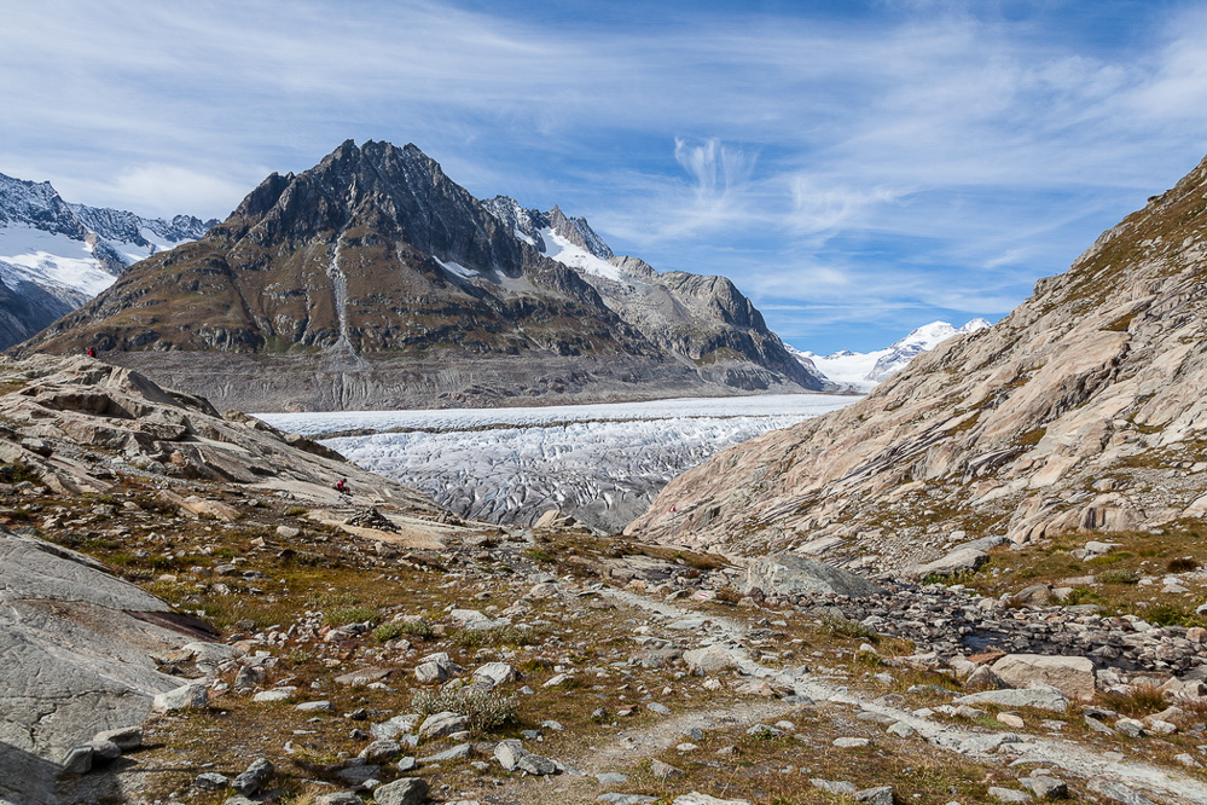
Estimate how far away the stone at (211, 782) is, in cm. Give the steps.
Edges: (193, 781), (229, 783)
True span: about 37.1 cm
Span in the image = sqrt((229 - 193)^2 + (783 - 781)^2) = 36 px
Focal length: about 580 px
Distance = focal length * true span / span in the image = 580 * 37.1 / 36 = 597.7 cm
